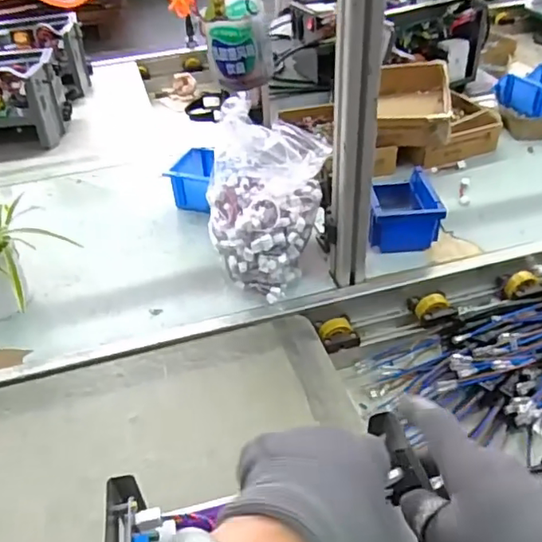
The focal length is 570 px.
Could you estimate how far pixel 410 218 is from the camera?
2.722ft

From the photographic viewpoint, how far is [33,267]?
2.808 ft

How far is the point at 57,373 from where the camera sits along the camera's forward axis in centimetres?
70.6

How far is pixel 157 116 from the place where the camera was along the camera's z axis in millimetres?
1357

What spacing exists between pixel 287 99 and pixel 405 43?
0.936 feet

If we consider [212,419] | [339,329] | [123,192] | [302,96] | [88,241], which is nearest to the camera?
[212,419]

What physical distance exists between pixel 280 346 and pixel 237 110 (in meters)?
0.324

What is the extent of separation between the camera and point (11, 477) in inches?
23.77

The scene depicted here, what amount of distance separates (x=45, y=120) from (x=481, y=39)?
3.142 ft

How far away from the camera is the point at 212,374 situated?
0.705 m

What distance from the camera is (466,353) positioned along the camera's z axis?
756 millimetres

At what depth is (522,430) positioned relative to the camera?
69.6cm

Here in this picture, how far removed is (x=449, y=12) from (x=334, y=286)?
0.779 metres

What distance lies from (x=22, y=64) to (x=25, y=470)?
0.907 metres

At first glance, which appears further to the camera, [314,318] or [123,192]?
[123,192]

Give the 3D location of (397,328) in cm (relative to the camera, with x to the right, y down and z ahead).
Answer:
(18.0, 8.3, 81.9)

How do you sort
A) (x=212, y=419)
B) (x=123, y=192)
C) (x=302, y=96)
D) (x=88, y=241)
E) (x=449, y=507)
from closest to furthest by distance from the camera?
(x=449, y=507) < (x=212, y=419) < (x=88, y=241) < (x=123, y=192) < (x=302, y=96)

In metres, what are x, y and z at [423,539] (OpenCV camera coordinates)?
(0.088, 0.155, 0.330)

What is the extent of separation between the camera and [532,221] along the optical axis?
3.016ft

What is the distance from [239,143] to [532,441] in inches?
20.91

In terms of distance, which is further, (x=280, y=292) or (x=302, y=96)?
(x=302, y=96)

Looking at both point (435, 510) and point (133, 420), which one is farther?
point (133, 420)

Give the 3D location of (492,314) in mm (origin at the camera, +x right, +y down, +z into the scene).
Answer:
(317, 62, 824)
